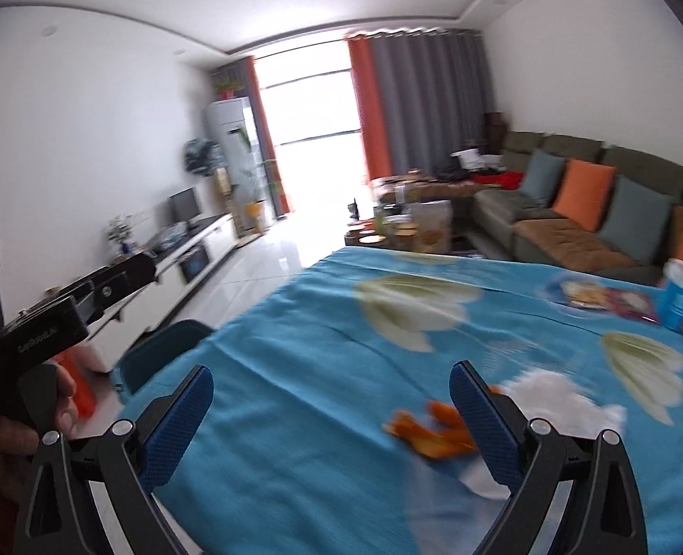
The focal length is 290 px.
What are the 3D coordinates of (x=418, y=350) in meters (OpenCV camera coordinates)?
(0.075, 0.071, 0.273)

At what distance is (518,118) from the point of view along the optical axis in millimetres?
2553

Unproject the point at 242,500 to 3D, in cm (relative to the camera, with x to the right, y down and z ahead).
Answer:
(-6.8, 15.6, 15.2)

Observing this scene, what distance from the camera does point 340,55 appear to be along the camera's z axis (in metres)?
3.113

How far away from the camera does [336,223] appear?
3308mm

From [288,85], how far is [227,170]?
151.8 cm

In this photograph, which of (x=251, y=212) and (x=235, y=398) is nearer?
(x=235, y=398)

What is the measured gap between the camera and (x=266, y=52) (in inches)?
116.22

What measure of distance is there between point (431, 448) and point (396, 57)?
4.113 metres

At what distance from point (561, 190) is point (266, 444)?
230.1 centimetres

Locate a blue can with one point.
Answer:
(682, 294)

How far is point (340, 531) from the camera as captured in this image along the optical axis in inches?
5.12

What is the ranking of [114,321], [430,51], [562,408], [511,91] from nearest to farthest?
[562,408], [114,321], [511,91], [430,51]

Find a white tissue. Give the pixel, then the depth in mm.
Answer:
(547,390), 171 mm

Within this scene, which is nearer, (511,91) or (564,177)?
(564,177)

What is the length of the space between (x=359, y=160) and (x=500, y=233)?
260.2cm

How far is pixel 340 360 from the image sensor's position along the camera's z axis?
0.906 feet

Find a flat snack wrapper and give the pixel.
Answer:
(599, 297)

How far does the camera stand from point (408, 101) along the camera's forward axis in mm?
3219

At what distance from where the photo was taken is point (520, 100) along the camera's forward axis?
2.404 meters
